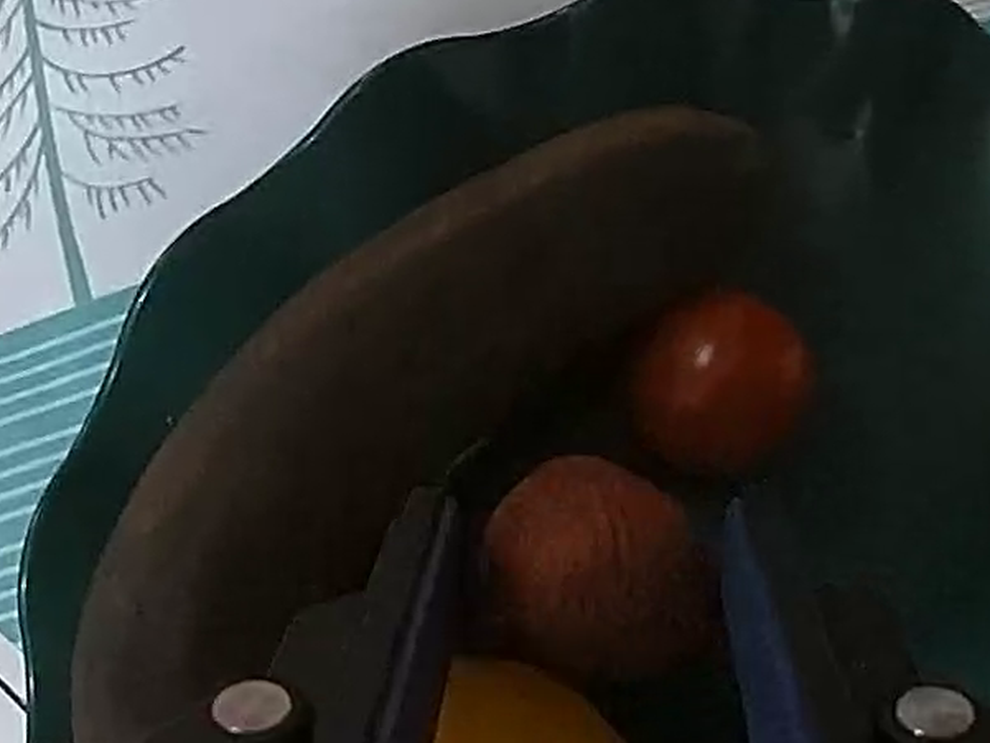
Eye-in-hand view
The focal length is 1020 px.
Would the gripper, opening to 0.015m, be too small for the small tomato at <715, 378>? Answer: Yes
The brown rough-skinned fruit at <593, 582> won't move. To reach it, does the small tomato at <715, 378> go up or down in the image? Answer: down
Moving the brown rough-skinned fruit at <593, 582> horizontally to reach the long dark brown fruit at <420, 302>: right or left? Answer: left
